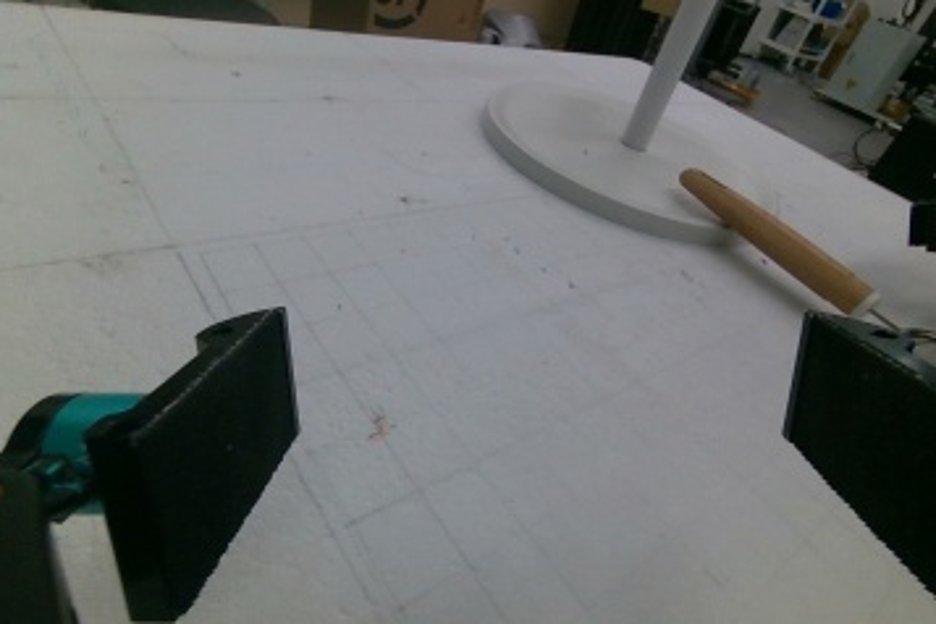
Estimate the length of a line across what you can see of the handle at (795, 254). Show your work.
Physical size ≈ 12.7 cm
Endpoints: (684, 170), (869, 309)
Size in the image = √((869 - 684)² + (309 - 170)²) = 231 px
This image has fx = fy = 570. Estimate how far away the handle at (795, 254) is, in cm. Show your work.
Depth = focal length × physical size / size in the image = 570 × 12.7 / 231 = 31.3 cm
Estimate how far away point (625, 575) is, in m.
0.144
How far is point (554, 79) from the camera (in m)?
0.540
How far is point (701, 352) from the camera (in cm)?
23.6
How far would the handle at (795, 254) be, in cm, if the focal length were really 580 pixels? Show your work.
Depth = focal length × physical size / size in the image = 580 × 12.7 / 231 = 31.9 cm
